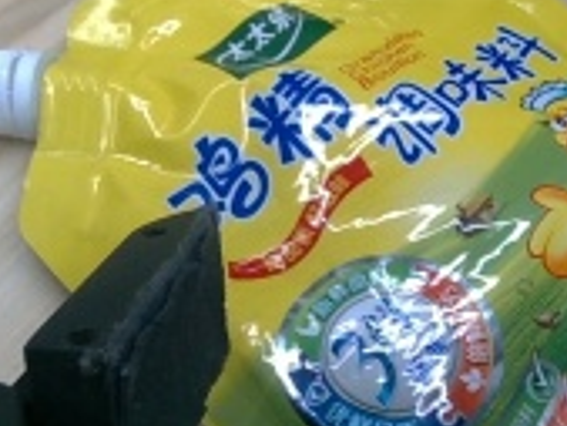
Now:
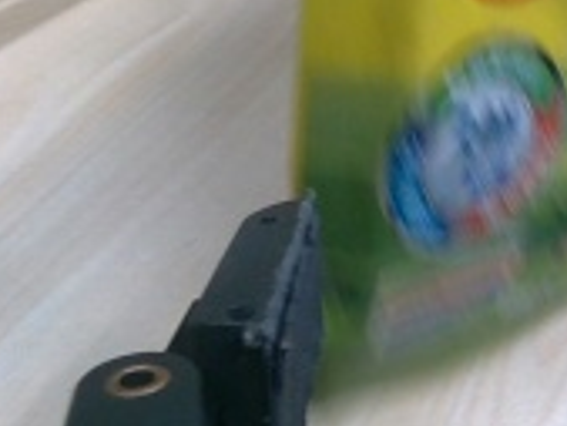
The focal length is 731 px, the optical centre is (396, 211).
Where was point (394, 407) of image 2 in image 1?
hidden
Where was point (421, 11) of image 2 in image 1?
moved
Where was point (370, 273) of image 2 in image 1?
moved
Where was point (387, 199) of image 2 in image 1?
moved
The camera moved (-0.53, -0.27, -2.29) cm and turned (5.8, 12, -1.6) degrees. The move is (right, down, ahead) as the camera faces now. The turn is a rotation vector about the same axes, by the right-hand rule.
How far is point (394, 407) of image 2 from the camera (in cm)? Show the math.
Same point in image 1: hidden, so can't triangulate
Estimated depth: about 18.8 cm
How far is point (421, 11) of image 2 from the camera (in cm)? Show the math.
Same point in image 1: it moved, so can't triangulate
Estimated depth: about 12.5 cm
